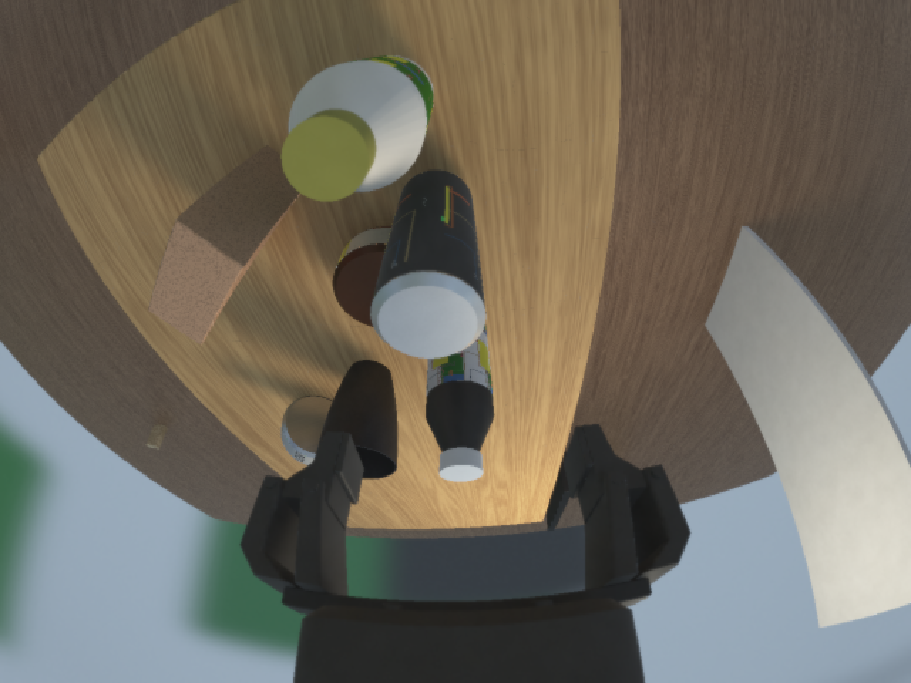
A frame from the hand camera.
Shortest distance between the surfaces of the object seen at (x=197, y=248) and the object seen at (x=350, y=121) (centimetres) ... 5.3
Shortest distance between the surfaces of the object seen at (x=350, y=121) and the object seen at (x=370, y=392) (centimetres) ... 21.8
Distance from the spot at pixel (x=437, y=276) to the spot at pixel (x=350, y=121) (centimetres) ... 7.1
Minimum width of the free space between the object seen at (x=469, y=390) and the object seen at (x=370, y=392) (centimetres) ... 6.2
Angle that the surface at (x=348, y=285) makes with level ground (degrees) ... 0
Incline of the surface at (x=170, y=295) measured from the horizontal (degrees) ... 0
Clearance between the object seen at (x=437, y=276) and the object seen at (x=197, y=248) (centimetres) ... 6.8
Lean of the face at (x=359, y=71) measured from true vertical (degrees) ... 31
